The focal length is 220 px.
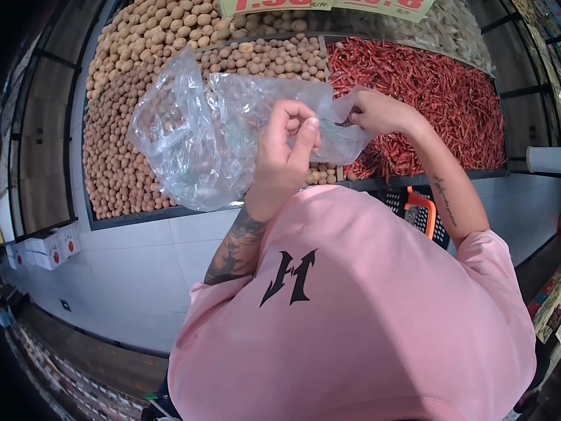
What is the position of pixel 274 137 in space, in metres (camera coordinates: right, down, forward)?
(-0.008, -0.076, 0.216)

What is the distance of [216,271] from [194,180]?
0.168 metres

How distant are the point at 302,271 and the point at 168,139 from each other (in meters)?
0.344

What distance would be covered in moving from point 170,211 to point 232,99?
310mm

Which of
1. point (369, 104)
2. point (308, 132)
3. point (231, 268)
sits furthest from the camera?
point (231, 268)

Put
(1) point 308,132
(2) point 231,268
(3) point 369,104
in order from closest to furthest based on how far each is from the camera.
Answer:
(1) point 308,132 → (3) point 369,104 → (2) point 231,268

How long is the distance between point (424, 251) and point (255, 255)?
0.250 meters

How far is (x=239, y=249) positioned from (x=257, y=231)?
0.045 metres

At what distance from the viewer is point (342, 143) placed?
286 mm

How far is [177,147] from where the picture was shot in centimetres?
38.2

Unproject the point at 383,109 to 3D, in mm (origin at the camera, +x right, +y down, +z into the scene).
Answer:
(141, -143, 253)

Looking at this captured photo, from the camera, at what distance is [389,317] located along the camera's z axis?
5.99 inches

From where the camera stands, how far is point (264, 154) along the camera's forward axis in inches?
9.00

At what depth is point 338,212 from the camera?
0.334 m

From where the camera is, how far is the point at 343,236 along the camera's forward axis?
280mm

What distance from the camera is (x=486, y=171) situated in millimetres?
495

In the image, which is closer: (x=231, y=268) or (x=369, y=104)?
(x=369, y=104)

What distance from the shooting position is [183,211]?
0.500 meters

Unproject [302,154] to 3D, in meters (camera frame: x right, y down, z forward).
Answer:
(0.023, -0.060, 0.225)

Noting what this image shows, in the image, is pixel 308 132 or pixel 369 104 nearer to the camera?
pixel 308 132

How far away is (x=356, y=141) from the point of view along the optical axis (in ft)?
1.056

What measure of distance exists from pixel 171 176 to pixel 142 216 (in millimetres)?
229
